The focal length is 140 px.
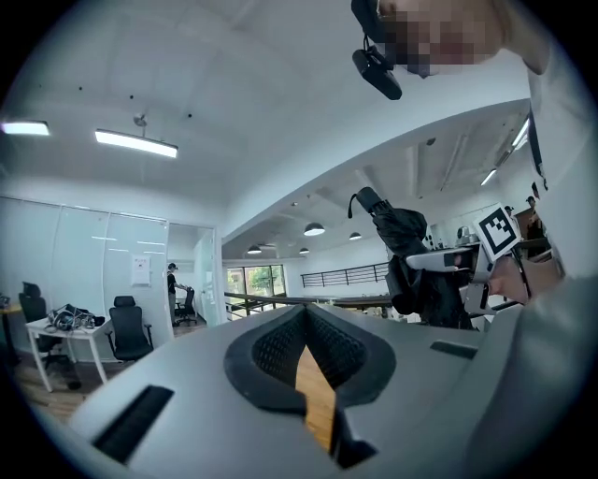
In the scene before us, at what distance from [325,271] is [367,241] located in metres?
2.69

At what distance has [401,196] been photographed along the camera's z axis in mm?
5042

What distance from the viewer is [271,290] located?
705.7 centimetres

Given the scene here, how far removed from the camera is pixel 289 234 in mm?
6739

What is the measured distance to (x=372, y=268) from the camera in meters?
6.21

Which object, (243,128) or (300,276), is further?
(300,276)

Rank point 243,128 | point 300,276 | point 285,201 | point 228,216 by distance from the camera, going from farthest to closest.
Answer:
point 300,276, point 228,216, point 243,128, point 285,201

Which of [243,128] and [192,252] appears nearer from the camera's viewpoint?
[243,128]

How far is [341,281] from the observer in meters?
6.92

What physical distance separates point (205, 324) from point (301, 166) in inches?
172.02

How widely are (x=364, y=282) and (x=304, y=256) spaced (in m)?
3.54

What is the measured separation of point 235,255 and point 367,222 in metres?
5.94

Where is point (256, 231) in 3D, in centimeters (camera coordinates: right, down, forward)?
(-189.3, -26.1, 597.8)

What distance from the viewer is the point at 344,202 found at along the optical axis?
17.311 feet

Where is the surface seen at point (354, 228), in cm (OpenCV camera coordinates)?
(261.4, -42.2, 649.0)

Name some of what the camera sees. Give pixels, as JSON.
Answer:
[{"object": "umbrella", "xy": [401, 226]}]

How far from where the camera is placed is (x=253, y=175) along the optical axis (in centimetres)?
217.9

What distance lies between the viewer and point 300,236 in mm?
7050
